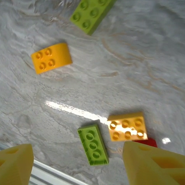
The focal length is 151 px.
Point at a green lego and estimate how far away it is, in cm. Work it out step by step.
Position in the image: (92, 144)
Endpoints: (86, 125), (100, 164)
Size in pixels = √((100 - 86)² + (164 - 125)²) = 41 px
Physical size ≈ 6.6 cm
Depth = focal length × physical size / size in pixels = 151 × 6.6 / 41 = 24.3 cm
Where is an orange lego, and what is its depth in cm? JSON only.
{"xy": [127, 127], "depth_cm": 19.9}
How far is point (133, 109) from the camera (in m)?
0.210
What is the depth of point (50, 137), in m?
0.272
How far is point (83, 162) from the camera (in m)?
0.259
